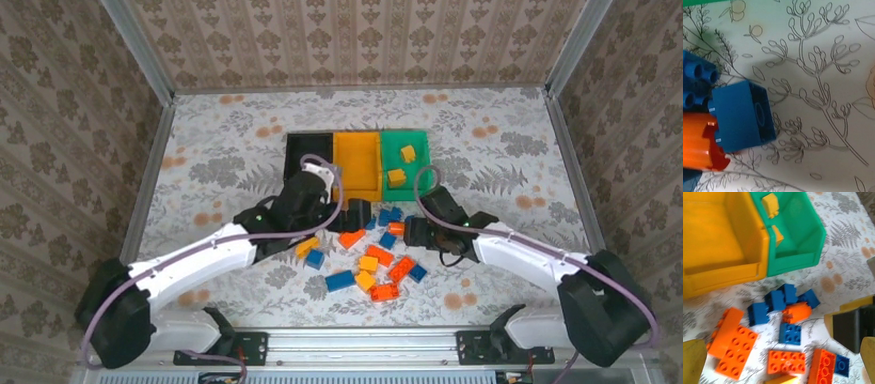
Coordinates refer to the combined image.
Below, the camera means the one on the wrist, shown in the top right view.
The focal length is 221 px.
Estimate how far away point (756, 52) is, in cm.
13.3
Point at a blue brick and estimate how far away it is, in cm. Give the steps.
Location: (739, 122)
Edges: (733, 83), (748, 147)
Apparent span = sqrt((748 - 733)**2 + (147 - 83)**2) = 66 px
Actual span ~ 3.1 cm
Distance from the camera = focal length * actual span / apparent span = 221 * 3.1 / 66 = 10.4 cm
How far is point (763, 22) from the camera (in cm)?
13.2
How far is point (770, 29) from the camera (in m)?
0.131
